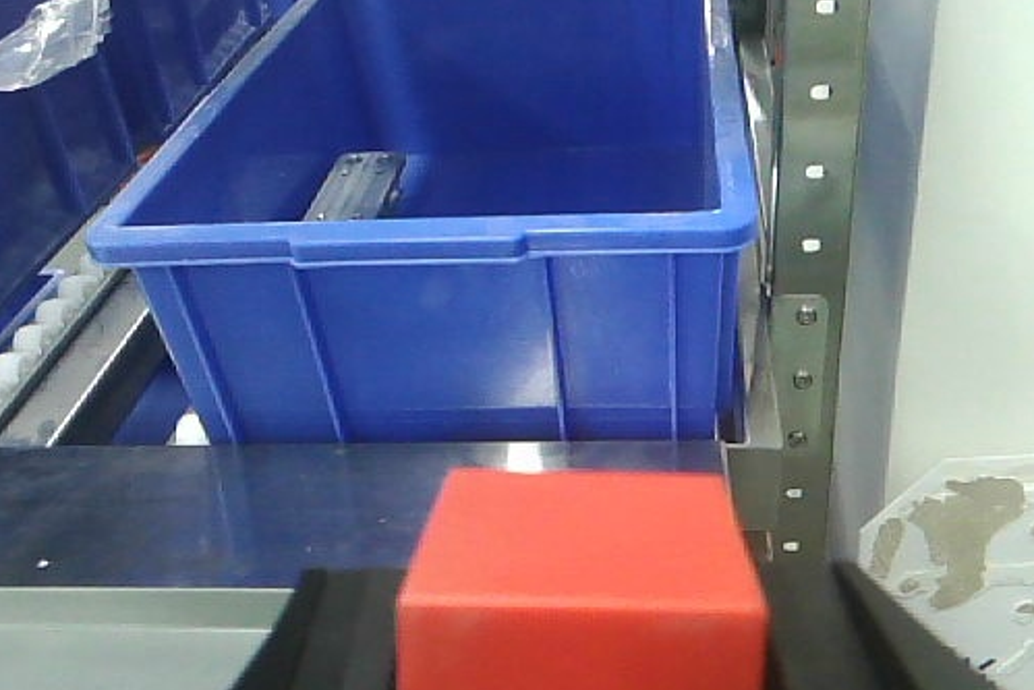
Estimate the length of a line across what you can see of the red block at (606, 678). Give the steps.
Actual size ~ 3.1 cm
Endpoints: (398, 678), (763, 678)
Apparent size = 763 - 398 = 365 px
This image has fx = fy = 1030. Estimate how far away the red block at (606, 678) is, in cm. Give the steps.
Distance from the camera = focal length * actual size / apparent size = 1030 * 3.1 / 365 = 8.7 cm
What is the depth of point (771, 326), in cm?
69.0
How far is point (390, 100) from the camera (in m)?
0.933
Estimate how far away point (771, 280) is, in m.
0.682
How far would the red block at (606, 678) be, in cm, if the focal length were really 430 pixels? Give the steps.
Distance from the camera = focal length * actual size / apparent size = 430 * 3.1 / 365 = 3.7 cm
